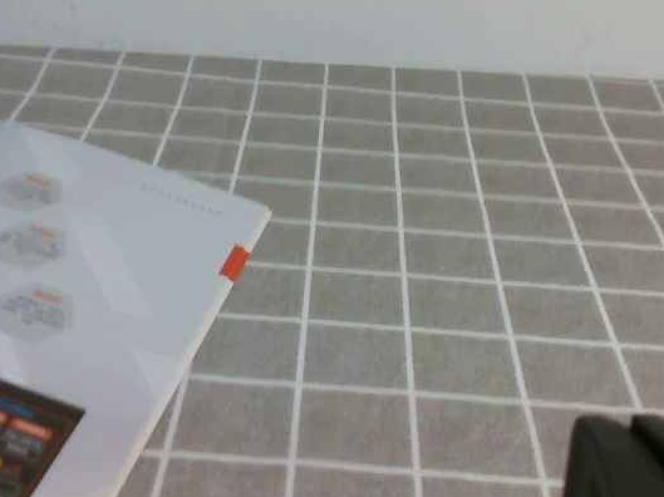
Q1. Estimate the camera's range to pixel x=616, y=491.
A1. 9.0 centimeters.

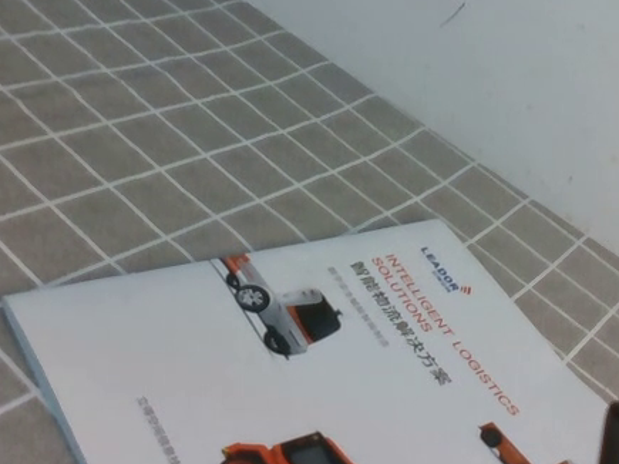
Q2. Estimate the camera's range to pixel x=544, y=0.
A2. 55.2 centimeters.

